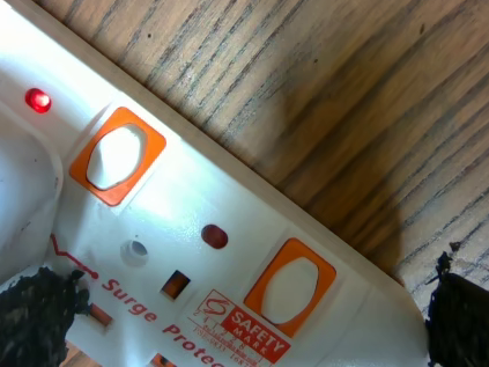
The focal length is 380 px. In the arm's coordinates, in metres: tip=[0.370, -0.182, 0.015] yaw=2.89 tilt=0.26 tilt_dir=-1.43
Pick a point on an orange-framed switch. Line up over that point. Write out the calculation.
Orange-framed switch: at (294, 256)
Going straight down, the gripper lands at: (252, 294)
Gap right in the picture ~ 0.010 m
Gap up in the picture ~ 0.009 m
Picture right, in the arm's axes = (cos(yaw), sin(yaw)) = (cos(2.89), sin(2.89)) = (-0.969, 0.249)
Picture up, in the arm's axes = (-sin(yaw), cos(yaw)) = (-0.249, -0.969)
Move = gap right * picture right + gap up * picture up = 0.010 * (-0.969, 0.249) + 0.009 * (-0.249, -0.969) = (-0.012, -0.006) m
Goal = tip + move = (0.370, -0.182) + (-0.012, -0.006) = (0.358, -0.188) m
Length of the move = sqrt((-0.012)**2 + (-0.006)**2) = 0.013 m
Lined up before the move (within 0.02 m)? 0.013 < 0.02, so yes
